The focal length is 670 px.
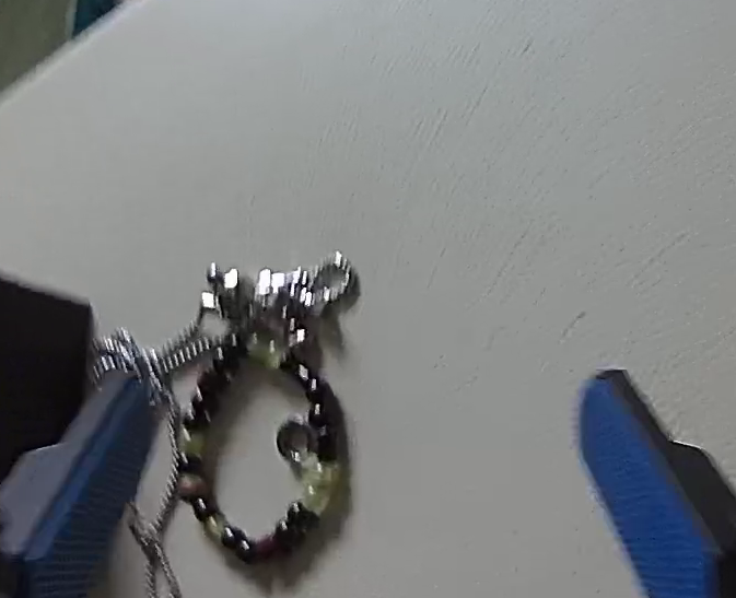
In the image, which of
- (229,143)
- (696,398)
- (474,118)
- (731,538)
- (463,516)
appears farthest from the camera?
(229,143)

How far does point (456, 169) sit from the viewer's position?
18.5 cm

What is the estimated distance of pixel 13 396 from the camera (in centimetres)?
21.4

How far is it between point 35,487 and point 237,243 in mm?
146

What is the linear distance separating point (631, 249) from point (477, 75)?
0.229 feet

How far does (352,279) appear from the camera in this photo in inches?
7.70

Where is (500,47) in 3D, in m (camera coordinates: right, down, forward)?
(0.039, -0.073, 0.185)

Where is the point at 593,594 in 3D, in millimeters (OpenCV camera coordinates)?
(53, 72, 144)

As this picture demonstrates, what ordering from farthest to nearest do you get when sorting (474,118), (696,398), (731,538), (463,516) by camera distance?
(474,118)
(463,516)
(696,398)
(731,538)

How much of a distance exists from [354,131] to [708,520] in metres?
0.163

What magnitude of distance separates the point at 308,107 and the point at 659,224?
0.120m

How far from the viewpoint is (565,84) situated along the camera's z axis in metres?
0.173

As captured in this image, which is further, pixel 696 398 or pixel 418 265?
pixel 418 265

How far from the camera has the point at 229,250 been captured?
0.221 meters

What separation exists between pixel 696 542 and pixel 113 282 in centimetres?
22.7

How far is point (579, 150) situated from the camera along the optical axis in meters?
0.168

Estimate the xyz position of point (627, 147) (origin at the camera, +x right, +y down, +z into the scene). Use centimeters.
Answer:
(6.7, -3.7, 16.1)

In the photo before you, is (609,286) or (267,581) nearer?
(609,286)

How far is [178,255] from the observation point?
0.233 meters

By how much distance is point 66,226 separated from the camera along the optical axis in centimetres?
27.1

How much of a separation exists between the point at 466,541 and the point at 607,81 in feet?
0.412

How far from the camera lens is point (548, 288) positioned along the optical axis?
0.166 m

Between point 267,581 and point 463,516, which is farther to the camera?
point 267,581
